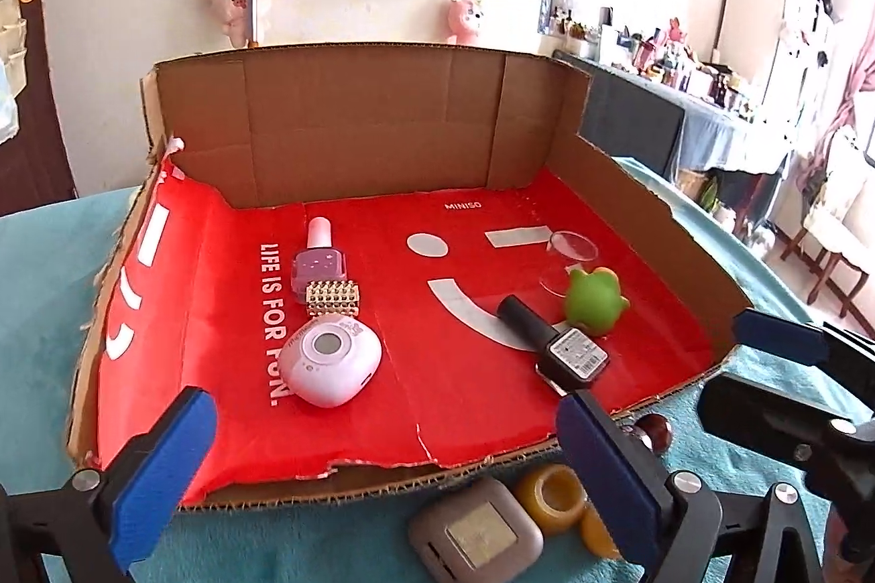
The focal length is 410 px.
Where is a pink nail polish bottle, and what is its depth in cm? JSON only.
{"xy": [318, 262], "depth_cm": 26.2}
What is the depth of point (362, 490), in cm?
13.6
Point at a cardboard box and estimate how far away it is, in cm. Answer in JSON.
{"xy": [277, 126], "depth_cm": 30.6}
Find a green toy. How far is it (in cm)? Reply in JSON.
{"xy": [594, 301], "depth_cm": 24.0}
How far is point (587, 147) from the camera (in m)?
0.325
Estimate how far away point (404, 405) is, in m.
0.207
